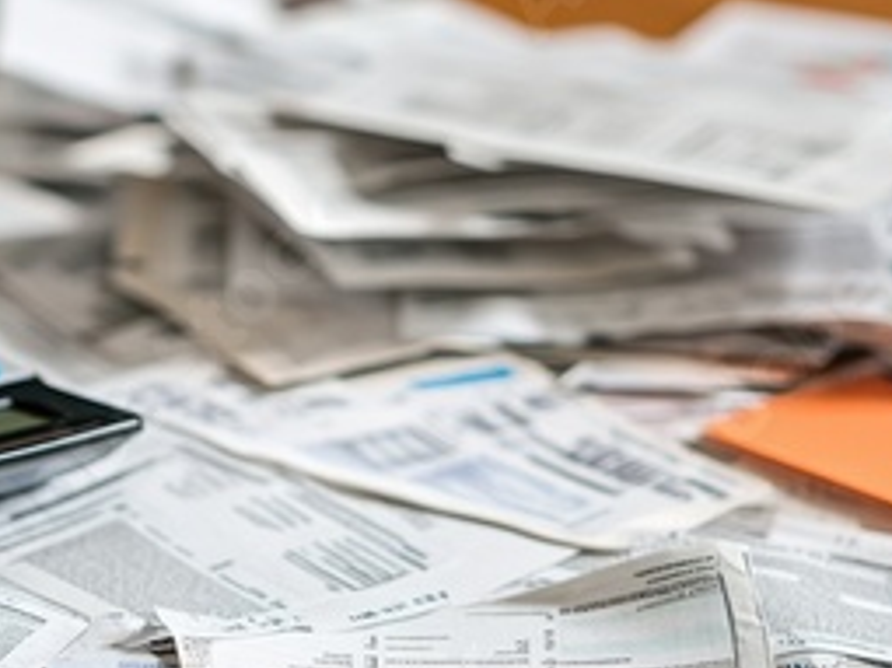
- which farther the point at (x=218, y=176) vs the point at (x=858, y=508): the point at (x=218, y=176)
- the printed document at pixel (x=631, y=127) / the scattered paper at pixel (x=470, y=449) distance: 181 mm
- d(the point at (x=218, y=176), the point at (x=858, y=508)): 280 mm
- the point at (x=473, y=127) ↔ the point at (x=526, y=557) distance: 239 mm
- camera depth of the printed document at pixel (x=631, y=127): 1195 mm
